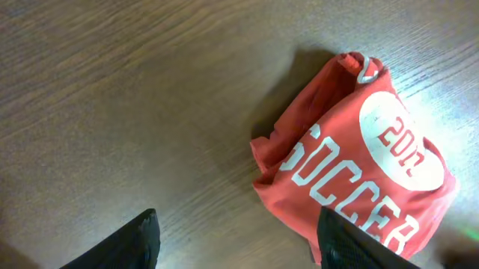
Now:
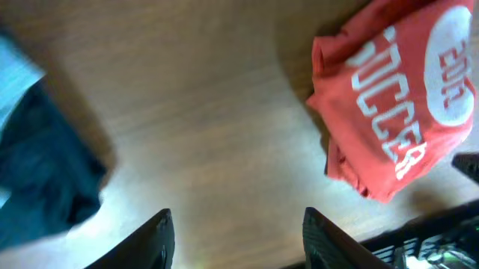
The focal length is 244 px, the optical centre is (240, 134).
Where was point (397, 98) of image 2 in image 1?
[353, 181]
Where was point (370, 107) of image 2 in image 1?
[327, 197]
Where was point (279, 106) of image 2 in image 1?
[238, 210]
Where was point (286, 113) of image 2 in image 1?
[247, 215]
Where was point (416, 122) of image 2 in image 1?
[386, 198]
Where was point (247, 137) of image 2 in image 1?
[214, 247]
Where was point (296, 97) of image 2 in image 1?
[252, 198]
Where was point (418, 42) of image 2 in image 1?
[349, 131]
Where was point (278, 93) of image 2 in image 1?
[232, 199]
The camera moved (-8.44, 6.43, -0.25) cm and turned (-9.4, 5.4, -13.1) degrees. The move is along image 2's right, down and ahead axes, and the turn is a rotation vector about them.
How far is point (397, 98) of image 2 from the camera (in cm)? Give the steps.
In image 1: (353, 181)
Lens distortion: small
Corrected for the turn = (353, 181) rotated by (9.4, -5.4, 13.1) degrees = (316, 160)
Shift in x = 316 - 397 = -81 px
Pixels from centre = 316 - 240 = 76 px
Depth = (focal length * move right - pixels from centre * move ahead) / shift = (244 * (-8.44) - 76 * (-0.25)) / (-81) = (-2059.36 - (-19)) / (-81) = -2040.36 / (-81) = 25.2 cm
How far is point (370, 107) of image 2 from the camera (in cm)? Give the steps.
In image 1: (327, 197)
Lens distortion: small
Corrected for the turn = (327, 197) rotated by (9.4, -5.4, 13.1) degrees = (289, 169)
Shift in x = 289 - 370 = -81 px
Pixels from centre = 289 - 240 = 49 px
Depth = (focal length * move right - pixels from centre * move ahead) / shift = (244 * (-8.44) - 49 * (-0.25)) / (-81) = (-2059.36 - (-12.25)) / (-81) = -2047.11 / (-81) = 25.3 cm
